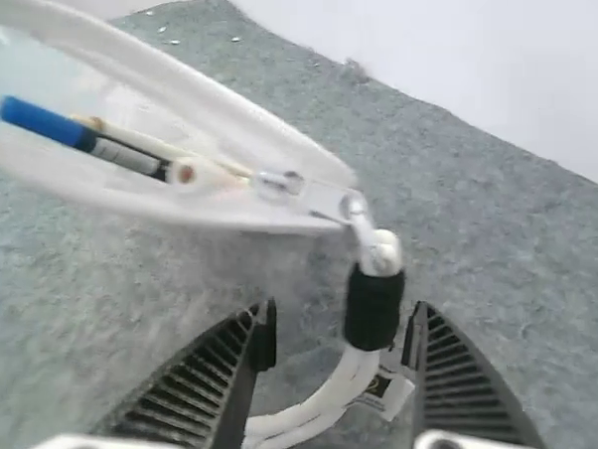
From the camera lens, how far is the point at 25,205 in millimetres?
321

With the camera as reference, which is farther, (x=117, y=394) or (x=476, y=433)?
(x=117, y=394)

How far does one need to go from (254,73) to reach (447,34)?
196mm

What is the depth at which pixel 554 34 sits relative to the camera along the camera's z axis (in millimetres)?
349

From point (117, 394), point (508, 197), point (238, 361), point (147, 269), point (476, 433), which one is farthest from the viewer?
point (508, 197)

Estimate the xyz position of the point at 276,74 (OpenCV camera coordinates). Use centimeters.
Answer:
(-2.4, -16.1, 48.0)

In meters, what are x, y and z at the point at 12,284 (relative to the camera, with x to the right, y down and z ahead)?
(-0.171, 0.036, 0.272)

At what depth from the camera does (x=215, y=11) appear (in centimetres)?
58.4

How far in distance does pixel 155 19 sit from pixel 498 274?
500 millimetres

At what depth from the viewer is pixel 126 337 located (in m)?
0.248

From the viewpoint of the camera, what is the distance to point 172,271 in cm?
28.0

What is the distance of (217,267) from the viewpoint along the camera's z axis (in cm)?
28.3

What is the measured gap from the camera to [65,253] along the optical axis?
11.42 inches

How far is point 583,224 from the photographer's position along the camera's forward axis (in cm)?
34.0

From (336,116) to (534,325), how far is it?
252 millimetres

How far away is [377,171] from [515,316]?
15.6 cm

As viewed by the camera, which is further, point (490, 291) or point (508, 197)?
point (508, 197)

